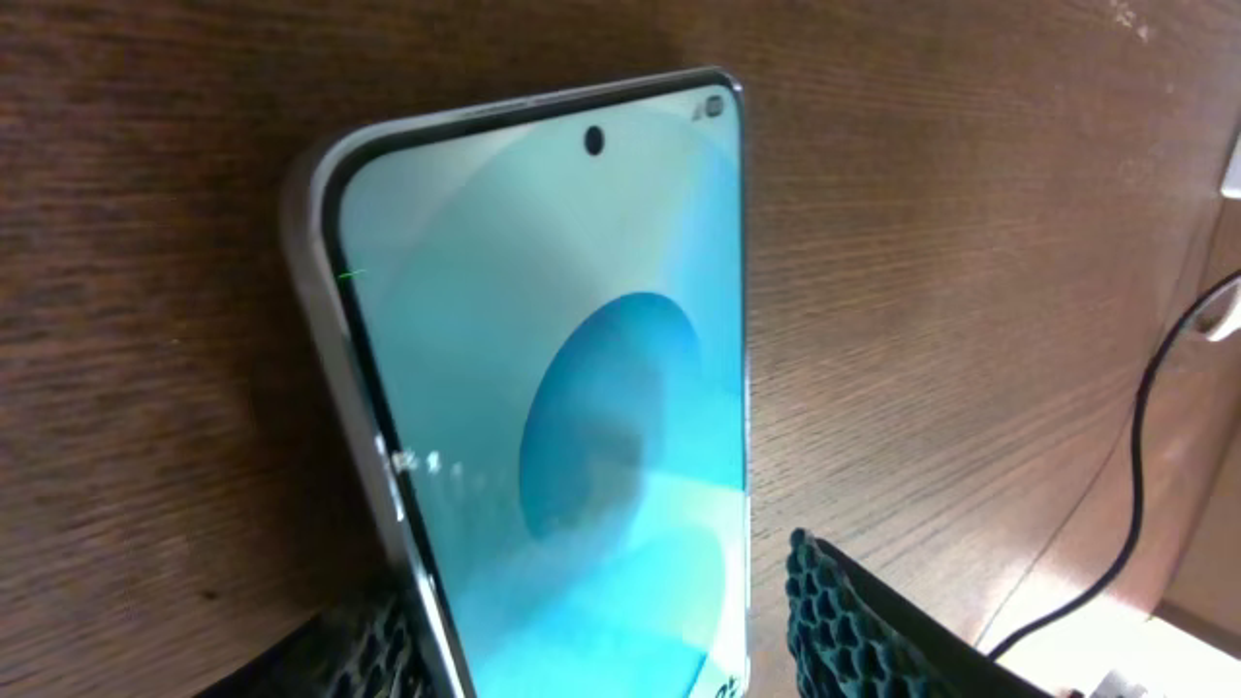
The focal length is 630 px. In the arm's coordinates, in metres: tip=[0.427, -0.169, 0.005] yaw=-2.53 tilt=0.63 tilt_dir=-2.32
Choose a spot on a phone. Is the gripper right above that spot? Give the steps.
Phone: at (514, 235)
Where the gripper would land: (603, 561)
Error right in the image: about -0.013 m
Error up in the image: about 0.052 m
Image right, in the arm's axes = (cos(yaw), sin(yaw)) = (cos(-2.53), sin(-2.53)) = (-0.819, -0.574)
Image up, in the arm's axes = (-sin(yaw), cos(yaw)) = (0.574, -0.819)
Move = error right * image right + error up * image up = -0.013 * (-0.819, -0.574) + 0.052 * (0.574, -0.819) = (0.040, -0.035) m
Goal = tip + move = (0.427, -0.169) + (0.040, -0.035) = (0.467, -0.204) m
Distance to move = sqrt(0.040^2 + (-0.035)^2) = 0.053 m
Lined up (within 0.02 m)? 0.053 >= 0.02, so no
